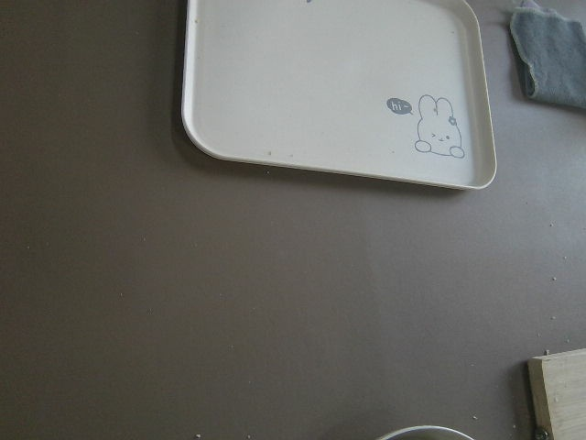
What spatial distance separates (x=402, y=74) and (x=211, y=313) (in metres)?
0.290

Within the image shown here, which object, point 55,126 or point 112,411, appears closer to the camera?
point 112,411

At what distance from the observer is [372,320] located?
0.348 meters

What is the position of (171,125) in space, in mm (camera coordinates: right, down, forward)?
(-92, -73, 320)

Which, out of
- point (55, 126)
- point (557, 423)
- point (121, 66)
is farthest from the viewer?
point (557, 423)

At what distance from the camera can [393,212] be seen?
37.9 centimetres

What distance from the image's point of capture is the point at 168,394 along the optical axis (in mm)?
280

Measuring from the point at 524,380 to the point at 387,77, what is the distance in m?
0.311

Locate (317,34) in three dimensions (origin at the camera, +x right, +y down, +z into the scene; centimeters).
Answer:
(2.2, -17.1, 38.8)

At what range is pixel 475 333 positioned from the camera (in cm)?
38.4

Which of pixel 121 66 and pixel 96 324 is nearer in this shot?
pixel 96 324

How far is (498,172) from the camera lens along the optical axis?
0.438 m

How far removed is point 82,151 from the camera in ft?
0.961

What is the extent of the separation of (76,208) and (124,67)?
0.112 meters

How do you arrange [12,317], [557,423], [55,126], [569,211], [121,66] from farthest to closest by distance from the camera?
[569,211]
[557,423]
[121,66]
[55,126]
[12,317]

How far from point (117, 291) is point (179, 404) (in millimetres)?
85

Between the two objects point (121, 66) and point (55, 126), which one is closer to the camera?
point (55, 126)

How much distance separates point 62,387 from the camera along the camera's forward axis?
25.9cm

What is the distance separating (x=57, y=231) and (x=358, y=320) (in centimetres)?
22.8

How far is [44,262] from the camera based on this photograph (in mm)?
270

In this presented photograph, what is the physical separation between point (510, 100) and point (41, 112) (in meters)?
0.453

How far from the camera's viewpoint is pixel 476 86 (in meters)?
0.452

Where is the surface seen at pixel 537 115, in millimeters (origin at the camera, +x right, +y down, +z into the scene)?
(276, -121, 481)
